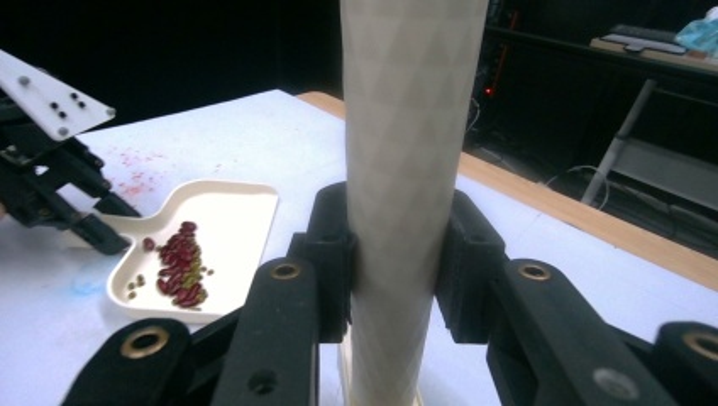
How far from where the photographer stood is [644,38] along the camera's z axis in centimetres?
105.0

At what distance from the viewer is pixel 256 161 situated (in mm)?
477

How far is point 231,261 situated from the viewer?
0.330 m

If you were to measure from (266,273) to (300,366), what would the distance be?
0.025 metres

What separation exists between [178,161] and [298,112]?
22.5cm

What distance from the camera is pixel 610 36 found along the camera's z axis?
1.064 meters

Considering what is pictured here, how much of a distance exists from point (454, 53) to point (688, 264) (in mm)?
492

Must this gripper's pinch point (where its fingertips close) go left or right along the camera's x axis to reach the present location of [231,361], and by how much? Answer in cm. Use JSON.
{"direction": "left", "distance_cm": 2.6}

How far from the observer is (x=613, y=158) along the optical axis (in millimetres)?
1405

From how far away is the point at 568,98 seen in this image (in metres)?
1.574

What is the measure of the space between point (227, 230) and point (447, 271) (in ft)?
1.043

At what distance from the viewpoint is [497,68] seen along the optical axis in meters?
1.850

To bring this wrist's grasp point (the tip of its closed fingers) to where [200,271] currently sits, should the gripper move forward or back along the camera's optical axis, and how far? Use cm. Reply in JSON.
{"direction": "forward", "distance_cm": 20.5}

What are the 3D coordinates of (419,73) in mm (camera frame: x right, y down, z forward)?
(10, -22, 62)

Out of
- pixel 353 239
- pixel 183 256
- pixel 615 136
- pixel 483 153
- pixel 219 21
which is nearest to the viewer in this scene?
pixel 353 239

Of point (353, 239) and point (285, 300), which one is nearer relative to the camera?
point (285, 300)

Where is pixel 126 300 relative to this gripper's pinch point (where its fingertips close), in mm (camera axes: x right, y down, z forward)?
(-188, 69, 170)

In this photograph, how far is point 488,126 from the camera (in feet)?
6.518

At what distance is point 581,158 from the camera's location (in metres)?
1.581

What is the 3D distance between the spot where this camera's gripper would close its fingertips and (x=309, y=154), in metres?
0.406

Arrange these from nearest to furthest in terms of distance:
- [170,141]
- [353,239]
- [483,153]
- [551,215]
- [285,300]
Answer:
[285,300]
[353,239]
[551,215]
[170,141]
[483,153]

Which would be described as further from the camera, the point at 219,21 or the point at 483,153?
the point at 483,153

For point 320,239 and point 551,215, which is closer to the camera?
point 320,239

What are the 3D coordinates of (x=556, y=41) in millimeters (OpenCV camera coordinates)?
(523, -427, 965)

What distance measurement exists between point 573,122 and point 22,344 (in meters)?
1.814

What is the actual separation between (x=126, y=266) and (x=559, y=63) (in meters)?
1.780

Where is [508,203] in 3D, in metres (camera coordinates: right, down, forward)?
(0.180, 0.001, 0.439)
